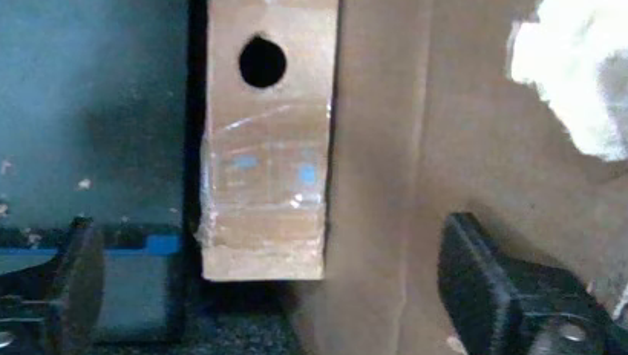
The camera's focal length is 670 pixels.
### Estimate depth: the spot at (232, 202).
I'd say 233 millimeters.

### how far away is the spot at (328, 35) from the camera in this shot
I'd estimate 229 millimeters.

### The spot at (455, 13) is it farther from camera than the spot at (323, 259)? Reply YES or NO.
NO

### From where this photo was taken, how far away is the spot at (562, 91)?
Roughly 137 millimeters from the viewpoint.

